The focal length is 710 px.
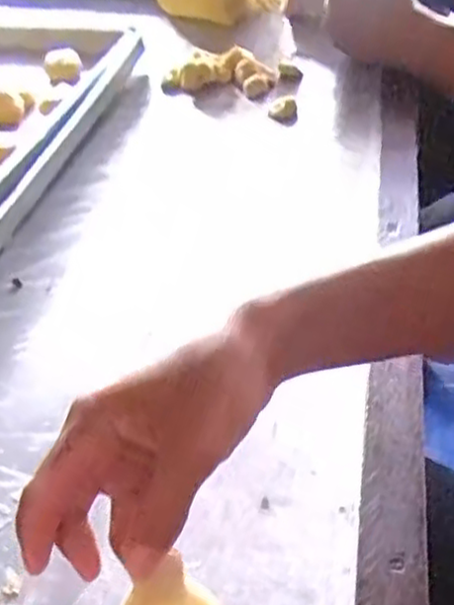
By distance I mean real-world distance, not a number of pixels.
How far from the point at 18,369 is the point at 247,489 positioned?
19.4 centimetres

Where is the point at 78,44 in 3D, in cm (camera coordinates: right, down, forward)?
(-16.5, -28.7, 86.1)

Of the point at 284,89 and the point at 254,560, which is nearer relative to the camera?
the point at 254,560

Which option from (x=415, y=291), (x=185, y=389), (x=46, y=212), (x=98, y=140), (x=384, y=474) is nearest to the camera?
(x=185, y=389)

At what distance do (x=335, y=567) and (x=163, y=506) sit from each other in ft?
0.409

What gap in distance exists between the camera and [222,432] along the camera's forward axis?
281 mm

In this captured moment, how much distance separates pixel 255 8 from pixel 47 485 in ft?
2.592

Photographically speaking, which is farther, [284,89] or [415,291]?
[284,89]

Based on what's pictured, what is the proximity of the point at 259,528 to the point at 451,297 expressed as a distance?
0.525ft

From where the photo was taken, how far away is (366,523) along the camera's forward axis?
36.3 centimetres

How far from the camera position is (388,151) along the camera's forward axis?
0.609 metres

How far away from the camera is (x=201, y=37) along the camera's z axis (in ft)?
2.999

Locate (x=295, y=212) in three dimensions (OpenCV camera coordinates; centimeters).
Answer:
(6.4, -8.3, 67.2)

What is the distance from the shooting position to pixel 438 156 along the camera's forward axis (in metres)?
0.857

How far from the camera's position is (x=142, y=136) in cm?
73.8

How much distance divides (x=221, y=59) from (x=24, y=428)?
0.477m

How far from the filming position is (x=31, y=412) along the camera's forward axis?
46.4 cm

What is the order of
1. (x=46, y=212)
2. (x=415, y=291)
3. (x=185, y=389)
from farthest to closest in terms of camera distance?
1. (x=46, y=212)
2. (x=415, y=291)
3. (x=185, y=389)

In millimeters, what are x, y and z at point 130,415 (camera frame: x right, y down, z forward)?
(-37, 44, 277)

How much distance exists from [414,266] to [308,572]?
0.542 ft

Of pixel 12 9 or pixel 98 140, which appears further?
pixel 12 9

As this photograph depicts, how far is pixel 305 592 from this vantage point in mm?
345

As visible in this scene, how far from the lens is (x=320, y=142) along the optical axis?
68.8 centimetres
